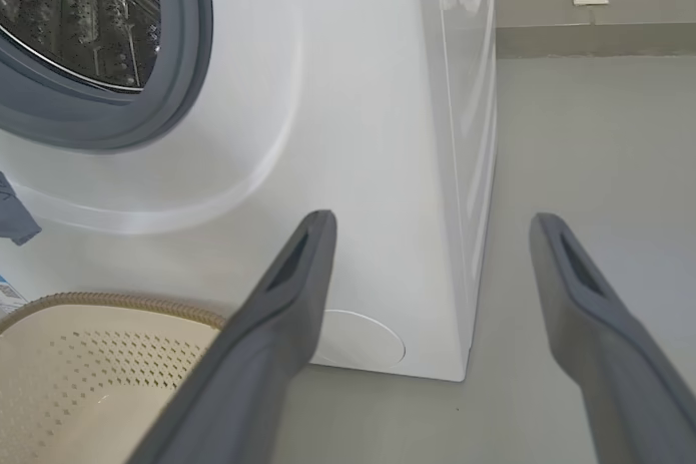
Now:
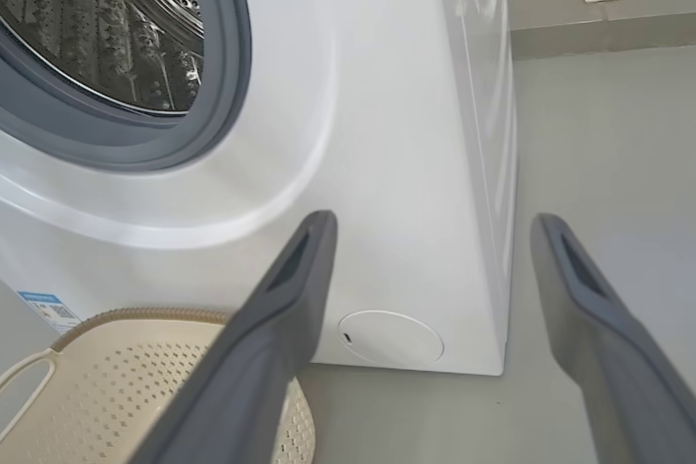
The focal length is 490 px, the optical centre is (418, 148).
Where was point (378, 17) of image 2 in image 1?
[348, 1]
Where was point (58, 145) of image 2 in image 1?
[5, 117]
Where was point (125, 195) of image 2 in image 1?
[76, 174]
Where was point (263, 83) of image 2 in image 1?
[225, 64]
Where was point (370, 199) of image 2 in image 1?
[333, 195]
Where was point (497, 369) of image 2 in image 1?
[458, 374]
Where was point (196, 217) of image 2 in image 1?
[150, 202]
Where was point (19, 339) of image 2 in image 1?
out of view
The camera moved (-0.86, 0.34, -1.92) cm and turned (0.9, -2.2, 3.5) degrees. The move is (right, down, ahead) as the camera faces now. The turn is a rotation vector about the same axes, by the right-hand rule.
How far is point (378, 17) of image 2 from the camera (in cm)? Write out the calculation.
In image 1: (348, 1)
Lens distortion: small
With the camera's turn undone = (348, 1) rotated by (-0.9, 2.2, -3.5) degrees = (359, 14)
Shift in x = 359 − 378 = -19 px
Pixels from centre = 359 − 418 = -59 px
Depth = (focal length × move right − pixels from centre × move ahead) ÷ shift = (490 × (-0.86) − (-59) × (-1.92)) ÷ (-19) = (-421.4 − 113.28) ÷ (-19) = -534.68 ÷ (-19) = 28.1 cm
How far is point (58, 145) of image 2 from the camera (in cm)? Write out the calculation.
In image 1: (5, 117)
Lens distortion: too large to triangulate
Estimated depth ≈ 42.7 cm
